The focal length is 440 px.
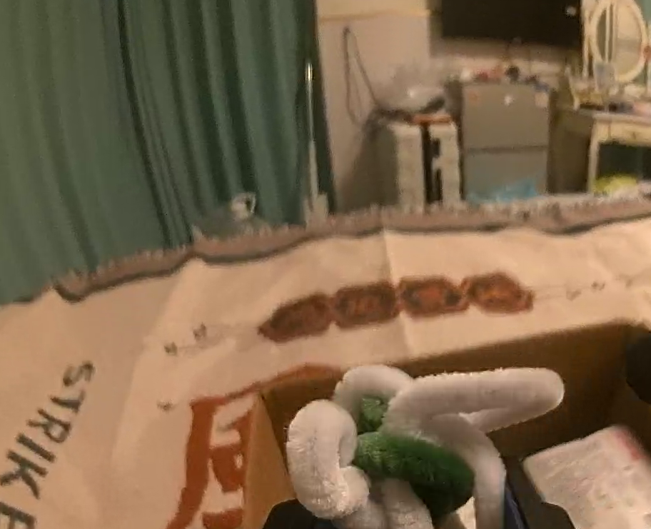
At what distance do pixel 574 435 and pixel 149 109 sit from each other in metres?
2.15

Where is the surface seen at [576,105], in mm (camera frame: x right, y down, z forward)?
(1086, -795, 1707)

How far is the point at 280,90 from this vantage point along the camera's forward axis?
197.9 centimetres

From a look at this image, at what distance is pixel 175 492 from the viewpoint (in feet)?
0.88

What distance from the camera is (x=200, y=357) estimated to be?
393 millimetres

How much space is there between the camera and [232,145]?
206.8 centimetres

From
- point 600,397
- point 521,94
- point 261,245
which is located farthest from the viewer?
point 521,94

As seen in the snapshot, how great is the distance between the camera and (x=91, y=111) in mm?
1531

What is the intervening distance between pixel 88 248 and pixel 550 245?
4.864 feet

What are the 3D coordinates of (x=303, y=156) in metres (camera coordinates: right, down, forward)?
(-0.117, -0.518, 2.082)

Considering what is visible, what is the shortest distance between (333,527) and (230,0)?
2.18 m

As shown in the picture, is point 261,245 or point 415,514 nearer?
point 415,514

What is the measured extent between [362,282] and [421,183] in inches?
53.34

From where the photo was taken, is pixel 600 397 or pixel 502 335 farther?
pixel 502 335

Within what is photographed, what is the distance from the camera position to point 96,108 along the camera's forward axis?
5.152ft

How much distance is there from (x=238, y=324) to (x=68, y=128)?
1397mm

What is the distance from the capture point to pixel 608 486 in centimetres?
15.4

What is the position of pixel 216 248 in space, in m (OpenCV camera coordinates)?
(-0.141, -0.024, 0.563)

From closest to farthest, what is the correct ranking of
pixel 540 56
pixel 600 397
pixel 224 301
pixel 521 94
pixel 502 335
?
1. pixel 600 397
2. pixel 502 335
3. pixel 224 301
4. pixel 521 94
5. pixel 540 56

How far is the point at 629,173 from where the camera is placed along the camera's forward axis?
1856mm

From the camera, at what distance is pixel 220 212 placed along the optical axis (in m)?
1.96

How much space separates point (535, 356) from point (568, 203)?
0.47 meters

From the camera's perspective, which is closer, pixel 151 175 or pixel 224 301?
pixel 224 301
